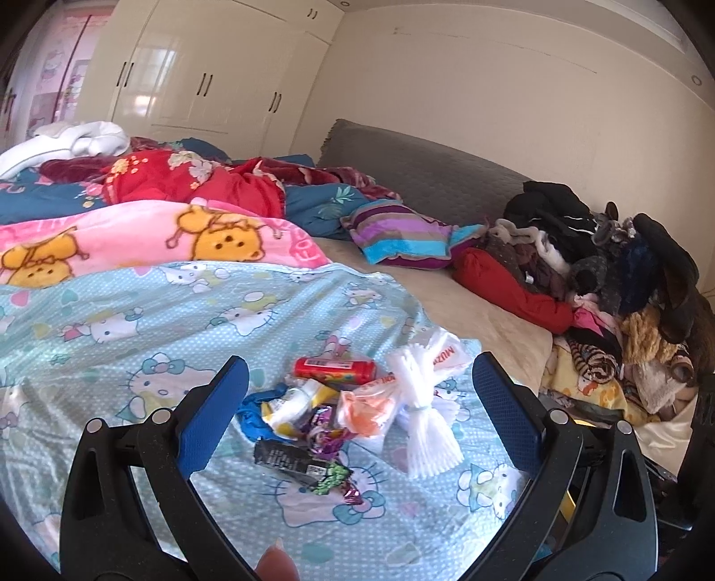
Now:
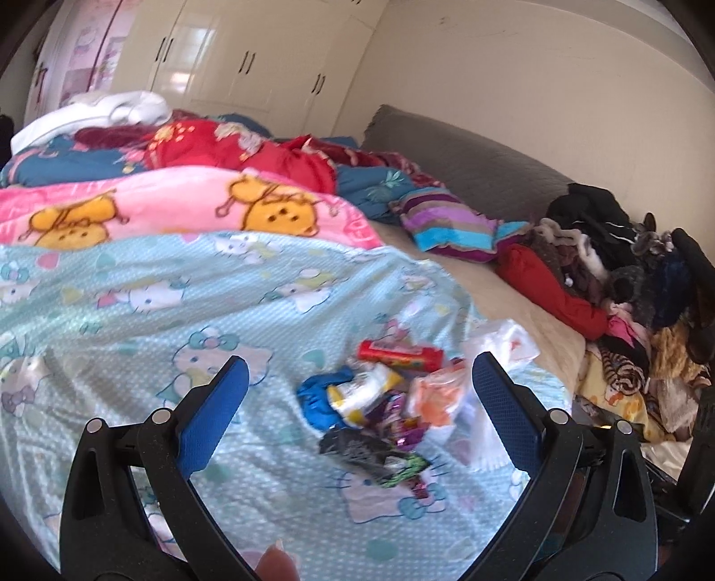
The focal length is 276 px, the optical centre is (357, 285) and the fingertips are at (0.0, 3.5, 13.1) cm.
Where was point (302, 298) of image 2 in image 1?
[245, 322]
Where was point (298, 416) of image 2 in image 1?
[238, 430]
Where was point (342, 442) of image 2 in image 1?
[265, 451]
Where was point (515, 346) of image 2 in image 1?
[449, 354]
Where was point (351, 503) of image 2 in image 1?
[286, 508]
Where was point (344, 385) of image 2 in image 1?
[273, 401]
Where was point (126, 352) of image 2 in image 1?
[89, 379]
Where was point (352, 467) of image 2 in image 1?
[284, 475]
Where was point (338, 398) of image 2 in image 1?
[267, 413]
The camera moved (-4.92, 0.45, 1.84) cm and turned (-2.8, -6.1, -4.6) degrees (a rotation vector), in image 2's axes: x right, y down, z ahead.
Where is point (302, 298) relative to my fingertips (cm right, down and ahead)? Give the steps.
In image 1: (245, 322)
Lens distortion: too large to triangulate
Estimated depth ≈ 35.1 cm
Right of the camera = (x - centre x) · depth / focal length = (302 - 357) · 35.1 / 276 = -7.0 cm
Down from the camera = (y - centre y) · depth / focal length = (298 - 285) · 35.1 / 276 = 1.7 cm
From the fingertips = (right, down, depth) - fingertips = (-7.0, 1.7, 35.1) - (0.0, 3.5, 13.1) = (-7.0, -1.8, 22.0) cm
Between the fingers? no
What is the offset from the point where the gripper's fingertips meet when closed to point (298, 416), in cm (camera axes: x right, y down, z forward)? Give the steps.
In image 1: (238, 430)
Lens distortion: too large to triangulate
Estimated depth ≈ 22.0 cm
Right of the camera ≈ -5.2 cm
Down from the camera ≈ 11.6 cm
From the fingertips = (right, down, depth) - fingertips = (-5.2, 11.6, 22.0) - (0.0, 3.5, 13.1) = (-5.2, 8.1, 8.9) cm
Between the fingers? no
